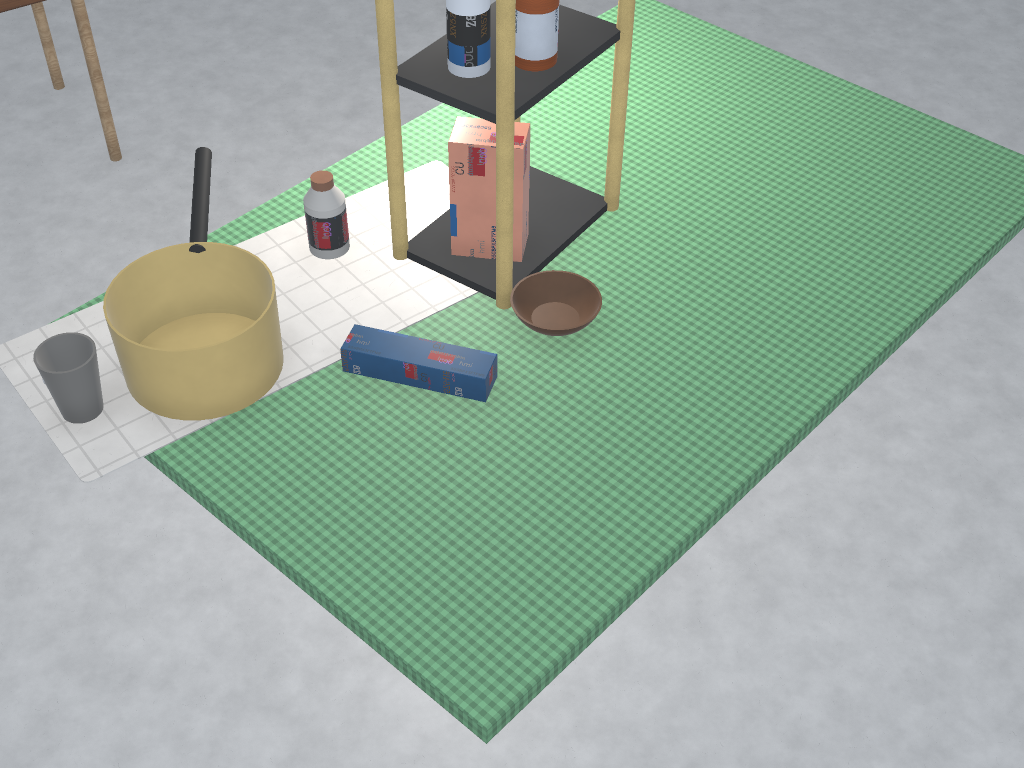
The distance separating the box near (481, 188) and the bottle near (326, 217) is roughly 0.21 m.
The segment joining the cup near (73, 385) and pixel (745, 747) has a length of 1.12 m.
Judging by eye, the cup near (73, 385) is 1.48 m from the camera.
The distance between the lens and the bowl near (556, 302) is 1.69 m.
Pixel (585, 577) lies at roughly 1.38 m from the camera.
The bowl near (556, 302) and pixel (98, 683) are 0.97 m apart.
Of the box near (481, 188) and pixel (98, 683), the more distant from the viewpoint is pixel (98, 683).
